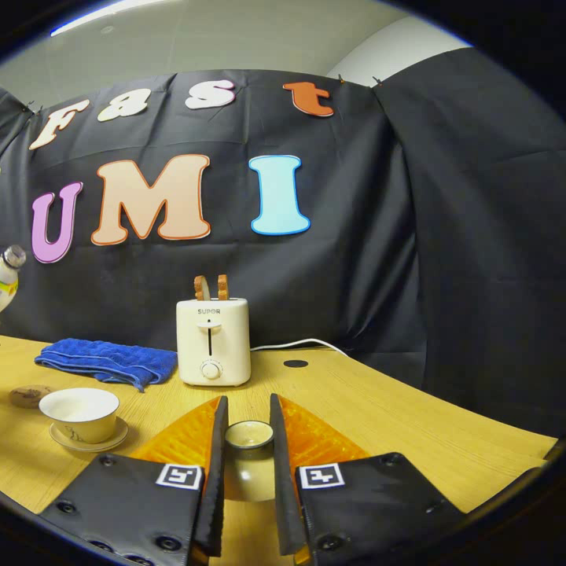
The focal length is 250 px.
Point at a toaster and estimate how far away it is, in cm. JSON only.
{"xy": [213, 340], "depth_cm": 41.7}
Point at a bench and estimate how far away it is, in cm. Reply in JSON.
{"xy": [377, 424], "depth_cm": 24.2}
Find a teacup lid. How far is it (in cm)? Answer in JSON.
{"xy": [249, 452], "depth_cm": 9.8}
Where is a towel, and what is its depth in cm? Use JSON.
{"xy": [106, 362], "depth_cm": 43.6}
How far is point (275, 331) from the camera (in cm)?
71.3
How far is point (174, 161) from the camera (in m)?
0.73
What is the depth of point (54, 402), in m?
0.18
